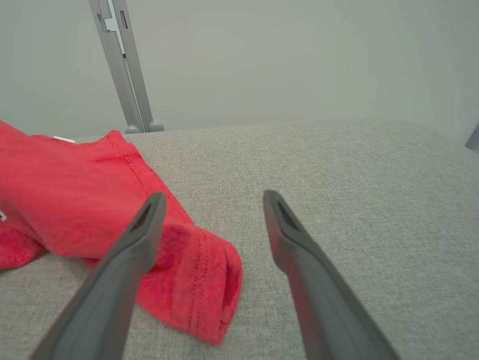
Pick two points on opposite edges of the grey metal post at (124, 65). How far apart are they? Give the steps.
Actual size ≈ 7.6 cm
Edge pixels: (109, 70), (139, 61)
Size in pixels = √((139 - 109)² + (70 - 61)²) = 31 px
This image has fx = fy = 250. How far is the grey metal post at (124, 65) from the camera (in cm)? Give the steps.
Distance from the camera = focal length × actual size / size in pixels = 250 × 7.6 / 31 = 61.3 cm
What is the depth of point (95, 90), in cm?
62.7
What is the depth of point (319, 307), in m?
0.063
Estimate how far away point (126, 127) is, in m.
0.688
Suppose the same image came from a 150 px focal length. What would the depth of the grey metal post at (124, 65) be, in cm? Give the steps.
Distance from the camera = focal length × actual size / size in pixels = 150 × 7.6 / 31 = 36.8 cm
